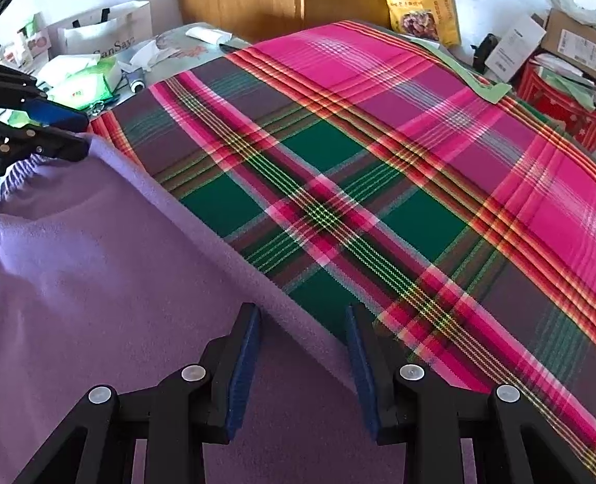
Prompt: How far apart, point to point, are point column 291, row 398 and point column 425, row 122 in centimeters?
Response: 19.3 cm

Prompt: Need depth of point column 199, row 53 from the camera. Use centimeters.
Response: 52.5 cm

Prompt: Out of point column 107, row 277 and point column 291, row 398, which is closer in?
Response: point column 291, row 398

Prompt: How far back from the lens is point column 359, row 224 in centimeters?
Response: 15.6 cm

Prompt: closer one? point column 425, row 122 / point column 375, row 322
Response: point column 375, row 322

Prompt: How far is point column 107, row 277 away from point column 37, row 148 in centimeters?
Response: 11.4 cm

